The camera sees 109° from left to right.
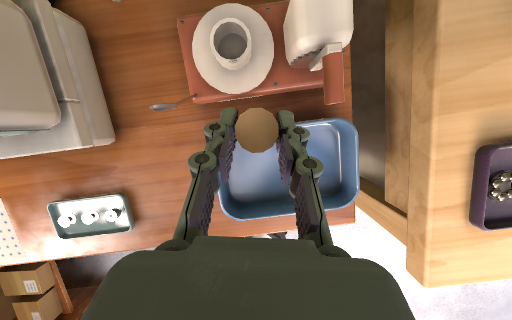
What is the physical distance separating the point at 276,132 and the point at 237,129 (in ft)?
0.08

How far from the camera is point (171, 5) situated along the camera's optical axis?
0.26 metres

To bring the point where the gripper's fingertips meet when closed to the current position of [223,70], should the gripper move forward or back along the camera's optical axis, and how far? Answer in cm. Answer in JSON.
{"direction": "forward", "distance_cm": 9.7}

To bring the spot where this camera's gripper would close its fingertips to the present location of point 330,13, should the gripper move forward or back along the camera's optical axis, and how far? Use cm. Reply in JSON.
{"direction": "forward", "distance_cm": 3.2}

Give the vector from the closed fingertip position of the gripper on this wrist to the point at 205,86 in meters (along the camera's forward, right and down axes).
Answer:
(0.110, -0.069, -0.080)

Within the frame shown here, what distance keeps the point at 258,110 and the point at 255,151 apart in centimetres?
2.7

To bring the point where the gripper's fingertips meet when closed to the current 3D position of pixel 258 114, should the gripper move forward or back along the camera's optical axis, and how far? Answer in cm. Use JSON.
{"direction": "back", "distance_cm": 2.1}

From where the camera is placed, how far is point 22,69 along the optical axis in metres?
0.18

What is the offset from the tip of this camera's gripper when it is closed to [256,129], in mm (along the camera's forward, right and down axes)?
(-19, 0, 0)

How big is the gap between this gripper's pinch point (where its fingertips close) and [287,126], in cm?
2.5

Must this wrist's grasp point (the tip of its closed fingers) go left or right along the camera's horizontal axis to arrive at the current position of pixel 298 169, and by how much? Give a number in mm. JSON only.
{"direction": "right", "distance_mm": 22}

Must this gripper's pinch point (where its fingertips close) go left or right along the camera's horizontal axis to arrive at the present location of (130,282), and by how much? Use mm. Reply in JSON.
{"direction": "left", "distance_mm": 30}

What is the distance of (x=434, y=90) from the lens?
19.6 centimetres

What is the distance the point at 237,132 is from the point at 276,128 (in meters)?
0.03

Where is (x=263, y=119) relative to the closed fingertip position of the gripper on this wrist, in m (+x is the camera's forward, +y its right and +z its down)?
(-0.021, 0.004, -0.006)

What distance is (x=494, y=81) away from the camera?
192 millimetres

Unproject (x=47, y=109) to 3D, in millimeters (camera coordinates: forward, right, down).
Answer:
(193, -220, -53)

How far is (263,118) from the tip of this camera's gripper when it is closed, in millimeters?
22

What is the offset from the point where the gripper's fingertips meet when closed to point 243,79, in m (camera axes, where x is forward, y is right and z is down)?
(0.099, -0.017, -0.085)

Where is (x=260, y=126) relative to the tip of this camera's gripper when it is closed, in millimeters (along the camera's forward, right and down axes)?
(-20, 2, -2)
